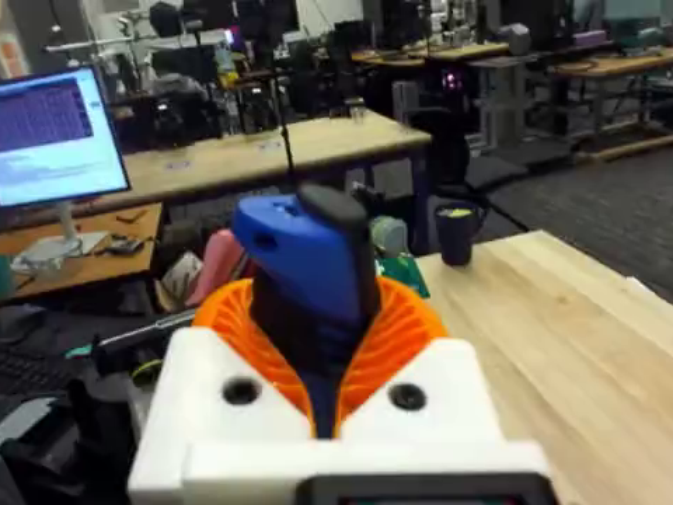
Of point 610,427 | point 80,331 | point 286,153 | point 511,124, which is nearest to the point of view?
point 610,427

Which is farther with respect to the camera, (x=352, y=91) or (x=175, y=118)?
(x=352, y=91)

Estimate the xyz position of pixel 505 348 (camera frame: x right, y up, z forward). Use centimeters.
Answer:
(23.3, -13.3, 72.4)

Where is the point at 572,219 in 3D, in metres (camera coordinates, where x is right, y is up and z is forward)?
(1.324, 0.187, 2.943)

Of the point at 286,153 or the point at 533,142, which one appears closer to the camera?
the point at 286,153

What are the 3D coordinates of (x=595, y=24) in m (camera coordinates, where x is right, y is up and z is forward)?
(2.495, 2.208, 5.038)

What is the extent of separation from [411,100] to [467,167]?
8.493 ft

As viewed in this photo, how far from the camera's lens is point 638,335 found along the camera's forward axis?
71.2 cm

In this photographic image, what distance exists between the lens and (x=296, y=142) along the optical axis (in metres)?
2.604

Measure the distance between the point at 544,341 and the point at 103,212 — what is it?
5.813 ft

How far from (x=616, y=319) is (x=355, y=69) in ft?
17.223

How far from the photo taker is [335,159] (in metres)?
2.260

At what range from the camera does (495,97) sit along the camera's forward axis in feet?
12.894

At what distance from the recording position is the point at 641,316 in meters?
0.753

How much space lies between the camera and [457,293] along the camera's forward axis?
2.856 feet

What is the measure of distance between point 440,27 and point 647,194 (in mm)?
2783

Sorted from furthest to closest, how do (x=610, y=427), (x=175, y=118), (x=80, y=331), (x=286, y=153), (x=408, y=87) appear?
(x=408, y=87) > (x=175, y=118) > (x=286, y=153) > (x=80, y=331) > (x=610, y=427)

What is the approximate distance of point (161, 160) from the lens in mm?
2635

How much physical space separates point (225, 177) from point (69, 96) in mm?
828

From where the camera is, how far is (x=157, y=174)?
7.747 ft

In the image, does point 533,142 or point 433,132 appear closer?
point 433,132

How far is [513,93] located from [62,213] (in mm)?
3367

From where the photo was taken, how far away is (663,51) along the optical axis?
376.8 cm
